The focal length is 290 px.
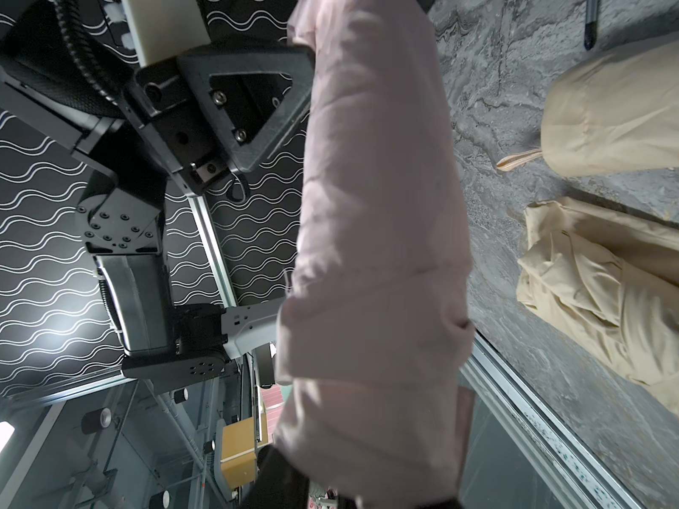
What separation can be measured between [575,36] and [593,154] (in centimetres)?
9.7

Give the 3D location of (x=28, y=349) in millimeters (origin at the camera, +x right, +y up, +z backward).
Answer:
(-710, -204, -689)

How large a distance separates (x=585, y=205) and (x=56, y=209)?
83.5 centimetres

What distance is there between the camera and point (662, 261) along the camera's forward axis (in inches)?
6.79

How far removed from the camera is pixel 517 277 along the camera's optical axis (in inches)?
11.80

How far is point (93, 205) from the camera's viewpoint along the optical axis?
10.14 inches

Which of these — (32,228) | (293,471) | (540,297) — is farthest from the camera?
(32,228)

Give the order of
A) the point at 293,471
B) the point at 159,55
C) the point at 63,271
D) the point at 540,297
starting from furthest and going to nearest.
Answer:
the point at 63,271 > the point at 540,297 > the point at 159,55 > the point at 293,471

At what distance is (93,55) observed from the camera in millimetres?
204

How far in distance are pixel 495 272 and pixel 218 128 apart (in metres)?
0.32

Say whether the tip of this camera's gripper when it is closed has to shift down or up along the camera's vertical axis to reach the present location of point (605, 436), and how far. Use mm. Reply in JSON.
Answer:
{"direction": "down", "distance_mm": 100}

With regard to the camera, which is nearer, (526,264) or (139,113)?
(139,113)

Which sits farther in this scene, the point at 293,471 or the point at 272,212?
the point at 272,212

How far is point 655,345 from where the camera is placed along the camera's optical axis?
15.4cm

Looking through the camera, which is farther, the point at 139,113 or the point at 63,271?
the point at 63,271

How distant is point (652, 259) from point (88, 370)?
1058mm

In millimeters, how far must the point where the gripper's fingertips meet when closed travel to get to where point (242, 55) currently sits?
165

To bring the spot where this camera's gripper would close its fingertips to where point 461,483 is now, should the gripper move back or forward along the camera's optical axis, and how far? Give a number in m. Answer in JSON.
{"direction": "back", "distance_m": 0.039}

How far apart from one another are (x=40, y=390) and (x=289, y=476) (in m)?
1.01

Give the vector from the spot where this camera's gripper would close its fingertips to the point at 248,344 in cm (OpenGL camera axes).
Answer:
(-14.6, -8.2, -35.8)

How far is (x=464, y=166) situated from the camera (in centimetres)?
34.3

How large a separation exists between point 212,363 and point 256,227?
1.205ft

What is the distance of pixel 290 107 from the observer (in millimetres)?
150

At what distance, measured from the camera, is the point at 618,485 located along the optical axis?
0.24 m

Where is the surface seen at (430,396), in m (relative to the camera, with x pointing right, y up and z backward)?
(0.024, -0.034, -0.073)

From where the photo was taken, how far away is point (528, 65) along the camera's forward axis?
238 mm

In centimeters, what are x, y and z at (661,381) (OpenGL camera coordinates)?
(18.4, -6.8, -15.5)
